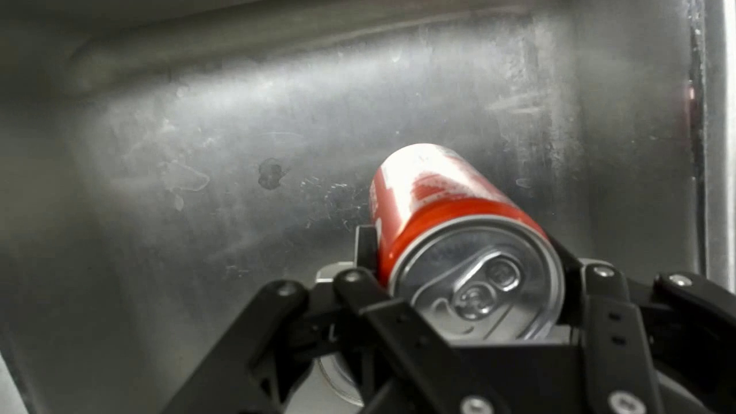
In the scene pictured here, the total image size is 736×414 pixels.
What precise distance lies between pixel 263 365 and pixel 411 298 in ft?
0.189

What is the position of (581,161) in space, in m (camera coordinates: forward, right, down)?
(0.307, 0.153, -0.030)

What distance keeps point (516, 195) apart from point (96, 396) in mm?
323

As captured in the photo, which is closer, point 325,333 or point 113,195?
point 325,333

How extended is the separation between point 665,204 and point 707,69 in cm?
7.6

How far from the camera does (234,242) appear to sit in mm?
333

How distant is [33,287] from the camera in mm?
232

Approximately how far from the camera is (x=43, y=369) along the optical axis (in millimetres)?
229

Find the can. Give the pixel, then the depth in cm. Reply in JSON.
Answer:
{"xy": [436, 183], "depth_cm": 15.7}

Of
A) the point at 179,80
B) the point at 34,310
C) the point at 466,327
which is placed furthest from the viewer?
the point at 179,80

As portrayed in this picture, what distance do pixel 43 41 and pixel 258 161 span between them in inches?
5.73

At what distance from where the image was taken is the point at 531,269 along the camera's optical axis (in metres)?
0.135

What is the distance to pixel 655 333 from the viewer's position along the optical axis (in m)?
0.117

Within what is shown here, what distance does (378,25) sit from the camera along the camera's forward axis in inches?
11.76

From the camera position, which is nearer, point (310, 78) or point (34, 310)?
point (34, 310)

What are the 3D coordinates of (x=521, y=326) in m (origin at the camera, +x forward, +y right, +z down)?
(0.140, 0.050, 0.042)

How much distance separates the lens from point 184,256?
1.086 feet

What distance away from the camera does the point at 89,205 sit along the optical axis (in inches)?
11.59
